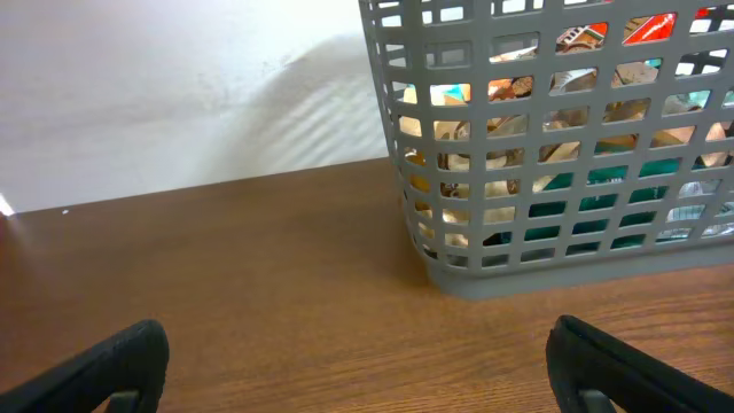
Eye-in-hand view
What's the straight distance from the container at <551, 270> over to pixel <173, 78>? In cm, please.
55 cm
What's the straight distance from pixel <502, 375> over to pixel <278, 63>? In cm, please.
49 cm
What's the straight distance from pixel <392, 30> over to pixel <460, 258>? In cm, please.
18 cm
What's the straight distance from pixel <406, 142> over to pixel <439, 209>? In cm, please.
6 cm
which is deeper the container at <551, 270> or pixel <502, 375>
the container at <551, 270>
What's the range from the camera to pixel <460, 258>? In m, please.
0.31 m
